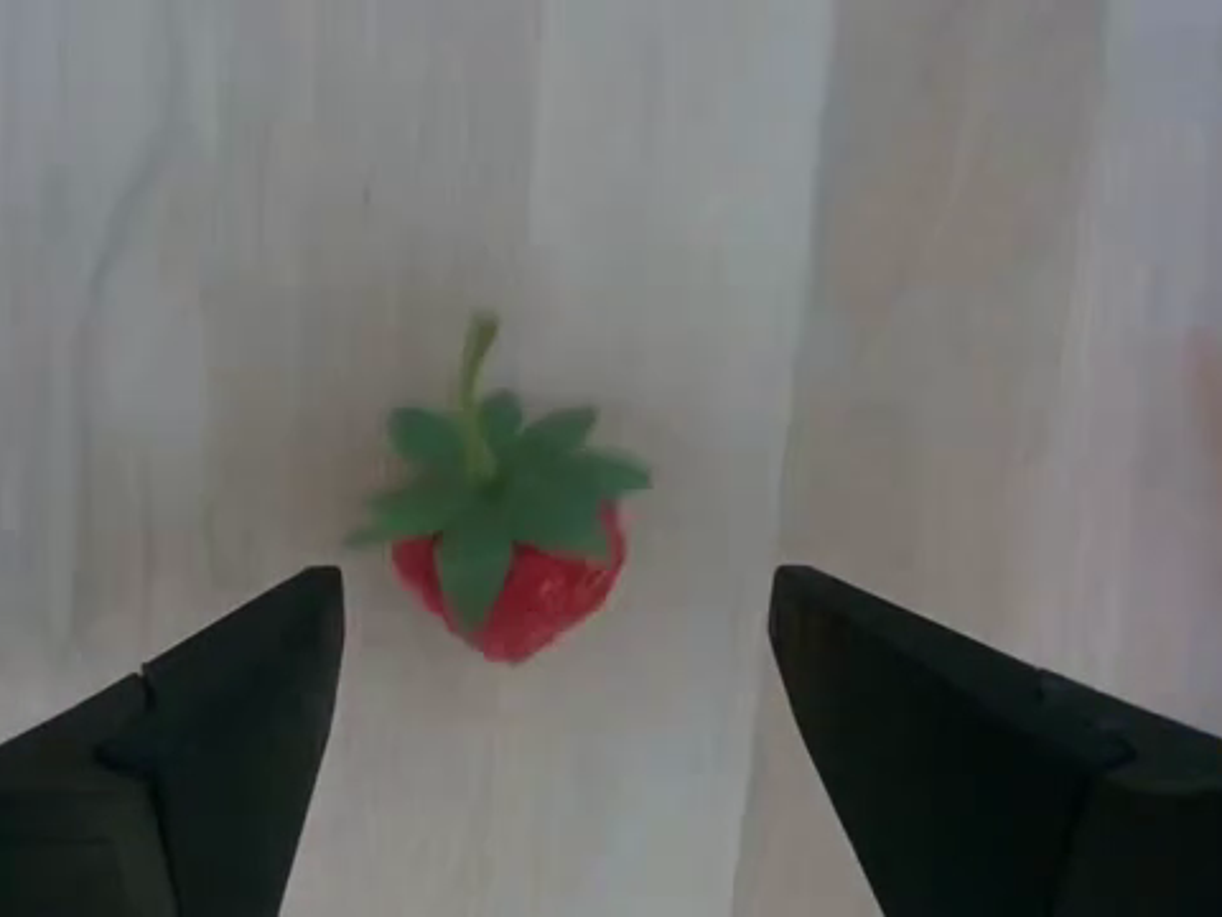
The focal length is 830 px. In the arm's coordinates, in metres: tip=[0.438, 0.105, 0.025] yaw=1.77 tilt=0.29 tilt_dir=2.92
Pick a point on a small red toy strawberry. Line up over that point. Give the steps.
Small red toy strawberry: pixel (497, 520)
Going straight down, the gripper lands at: (566, 609)
Gap right in the picture ≈ -0.010 m
Gap up in the picture ≈ 0.012 m
Picture right, in the arm's axes = (cos(yaw), sin(yaw)) = (cos(1.77), sin(1.77)) = (-0.198, 0.980)
Picture up, in the arm's axes = (-sin(yaw), cos(yaw)) = (-0.980, -0.198)
Move = gap right × picture right + gap up × picture up = -0.010 × (-0.198, 0.980) + 0.012 × (-0.980, -0.198) = (-0.010, -0.012) m
New position = tip + move = (0.438, 0.105) + (-0.010, -0.012) = (0.428, 0.093) m
Distance to move = √((-0.010)² + (-0.012)²) = 0.016 m
Lined up before moving (within 0.02 m)? 0.016 < 0.02, so yes
